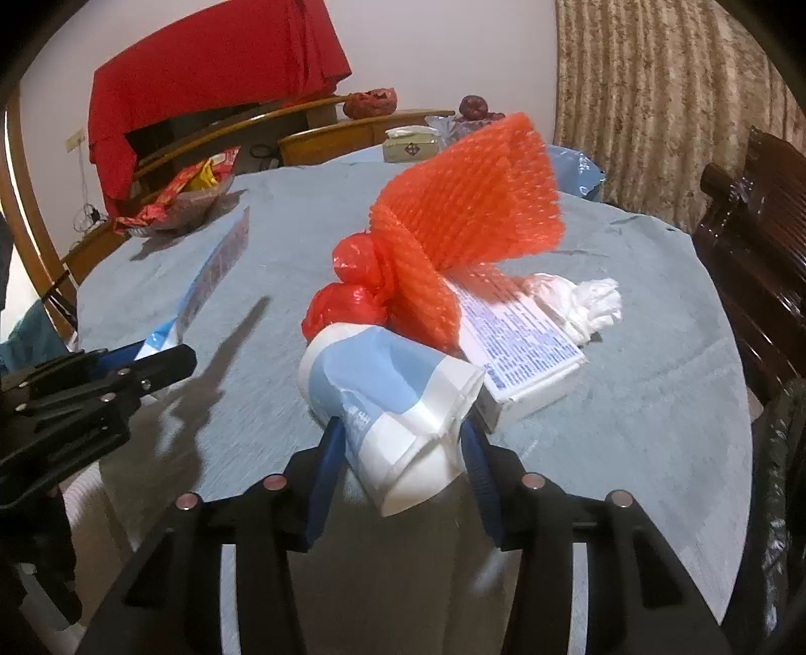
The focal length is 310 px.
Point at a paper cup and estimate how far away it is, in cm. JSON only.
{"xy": [390, 398], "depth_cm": 12.6}
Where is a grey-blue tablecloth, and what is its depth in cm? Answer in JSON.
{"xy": [655, 383], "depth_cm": 15.0}
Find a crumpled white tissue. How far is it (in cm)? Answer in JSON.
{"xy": [589, 300], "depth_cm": 16.1}
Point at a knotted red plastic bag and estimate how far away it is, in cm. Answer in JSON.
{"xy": [347, 298], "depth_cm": 18.0}
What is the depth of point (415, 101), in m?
1.41
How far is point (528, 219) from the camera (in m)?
0.14
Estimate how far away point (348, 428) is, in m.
0.12
